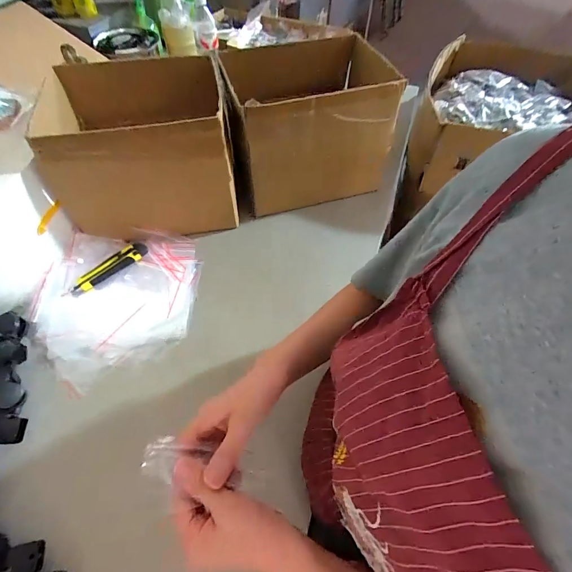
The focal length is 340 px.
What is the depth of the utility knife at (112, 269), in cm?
65.2
